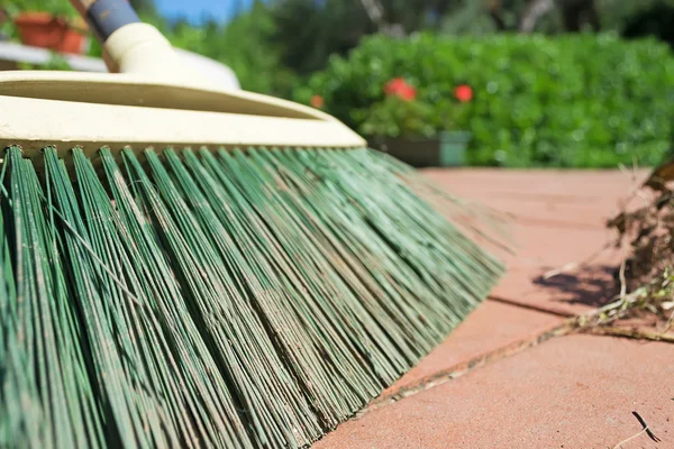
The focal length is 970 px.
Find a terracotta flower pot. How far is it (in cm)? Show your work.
Pixel: (49, 33)
Edge pixels: (15, 20), (85, 45)
Size in pixels = √((85 − 15)² + (45 − 20)²) = 74 px
Real size ≈ 29.0 cm
Depth = focal length × real size ÷ size in pixels = 970 × 29.0 ÷ 74 = 380.1 cm
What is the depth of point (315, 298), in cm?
166.1
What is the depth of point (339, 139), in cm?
198.4
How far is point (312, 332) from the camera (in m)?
1.617
